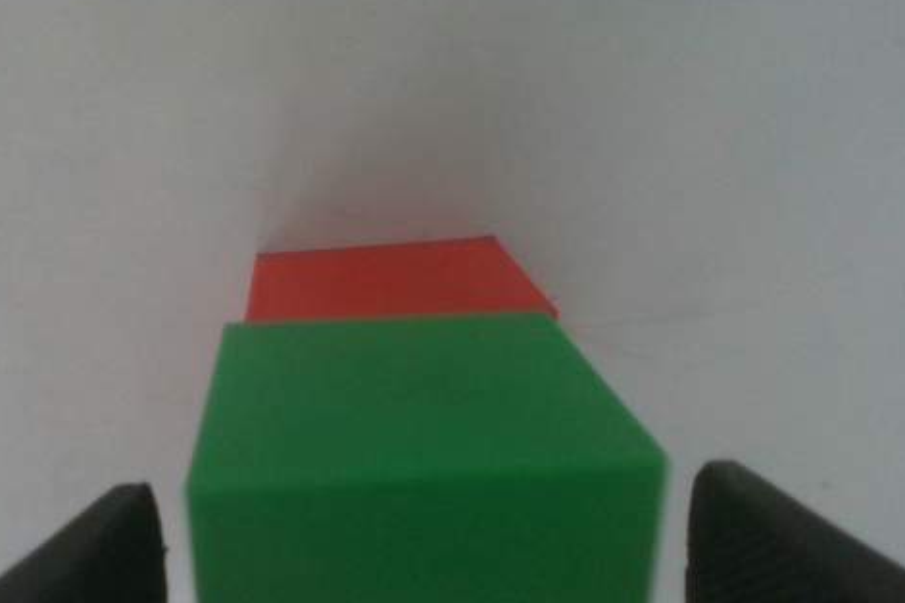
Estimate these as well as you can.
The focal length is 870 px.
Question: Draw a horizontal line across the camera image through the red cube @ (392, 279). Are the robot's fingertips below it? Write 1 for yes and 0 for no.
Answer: 1

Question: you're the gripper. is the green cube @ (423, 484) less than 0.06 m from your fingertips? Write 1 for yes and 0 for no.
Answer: 1

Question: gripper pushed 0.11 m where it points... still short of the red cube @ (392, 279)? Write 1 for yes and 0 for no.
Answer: 0

